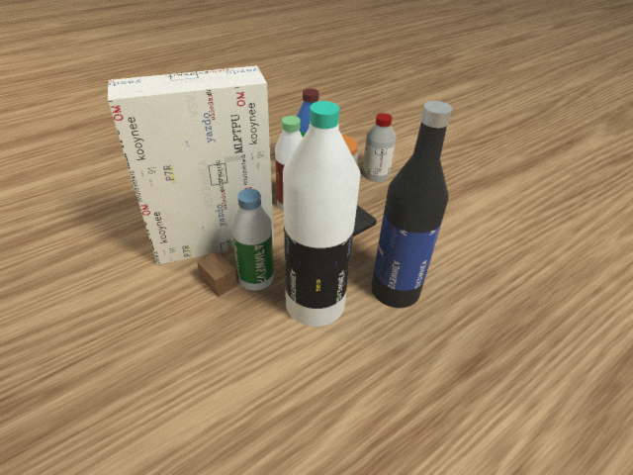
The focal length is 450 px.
<question>Length of the straight line joining the bottle @ column 252, row 241 and the spot at column 428, row 38 (inches)?</question>
<answer>around 48.5 inches</answer>
<question>Length of the straight line joining the spot at column 77, row 163 and the spot at column 469, row 152 (inches)?</question>
<answer>around 32.6 inches</answer>
<question>Length of the straight line joining the spot at column 155, row 68 and the spot at column 614, row 366 (inches)?</question>
<answer>around 49.7 inches</answer>
<question>Length of the straight line joining the spot at column 338, row 274 and the spot at column 612, row 194 (inches)?</question>
<answer>around 26.0 inches</answer>
<question>Depth to the spot at column 428, row 38, please. Use inches.</question>
<answer>around 59.9 inches</answer>
